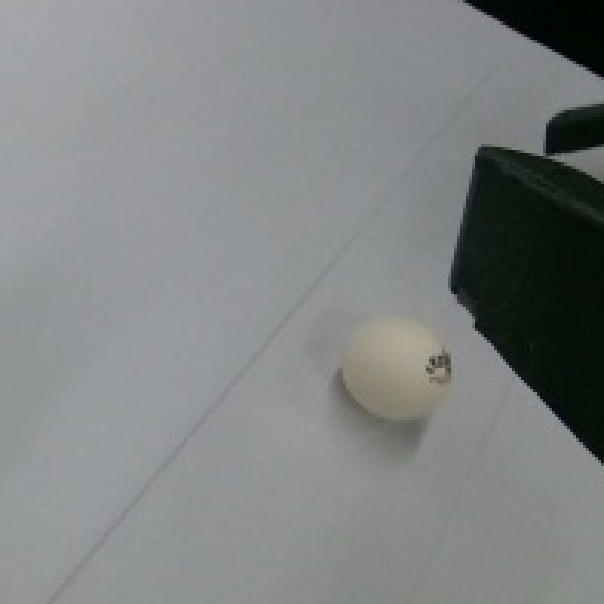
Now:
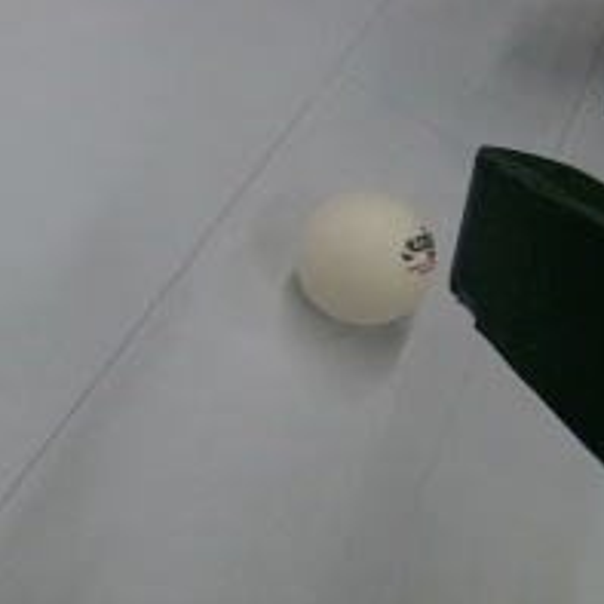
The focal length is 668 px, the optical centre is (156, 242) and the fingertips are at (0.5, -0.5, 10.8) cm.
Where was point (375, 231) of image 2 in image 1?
[405, 346]
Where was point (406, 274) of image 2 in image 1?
[428, 383]
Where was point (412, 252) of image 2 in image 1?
[434, 367]
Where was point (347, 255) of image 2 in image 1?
[382, 362]
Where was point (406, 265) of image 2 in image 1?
[428, 376]
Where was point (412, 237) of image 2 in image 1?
[434, 355]
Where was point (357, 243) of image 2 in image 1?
[391, 354]
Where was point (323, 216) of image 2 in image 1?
[365, 330]
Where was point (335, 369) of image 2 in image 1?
[368, 452]
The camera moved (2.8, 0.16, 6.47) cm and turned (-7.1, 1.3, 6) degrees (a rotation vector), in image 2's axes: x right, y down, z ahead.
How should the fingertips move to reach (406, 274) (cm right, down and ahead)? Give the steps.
Match in image 1: (428, 383)
Lens distortion: small
With the camera's turn undone = (428, 383) rotated by (7.1, -1.3, -6) degrees = (415, 270)
Shift in x = 415 - 406 = 9 px, too small to triangulate
Estimated depth ≈ 18.0 cm
Right of the camera = (x - centre x) * depth / focal length = (406 - 156) * 18.0 / 668 = 6.7 cm
Down from the camera = (y - centre y) * depth / focal length = (274 - 242) * 18.0 / 668 = 0.9 cm
Offset = (right, down, depth) - fingertips = (6.7, 0.9, 18.0) - (0.5, -0.5, 10.8) = (6.2, 1.4, 7.2) cm
Between the fingers? no
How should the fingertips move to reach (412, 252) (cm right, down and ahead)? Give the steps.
Match in image 1: (434, 367)
Lens distortion: small
With the camera's turn undone = (434, 367) rotated by (7.1, -1.3, -6) degrees = (420, 254)
Shift in x = 420 - 412 = 8 px, too small to triangulate
Estimated depth ≈ 18.1 cm
Right of the camera = (x - centre x) * depth / focal length = (412 - 156) * 18.1 / 668 = 6.9 cm
Down from the camera = (y - centre y) * depth / focal length = (252 - 242) * 18.1 / 668 = 0.3 cm
Offset = (right, down, depth) - fingertips = (6.9, 0.3, 18.1) - (0.5, -0.5, 10.8) = (6.4, 0.8, 7.3) cm
Between the fingers? no
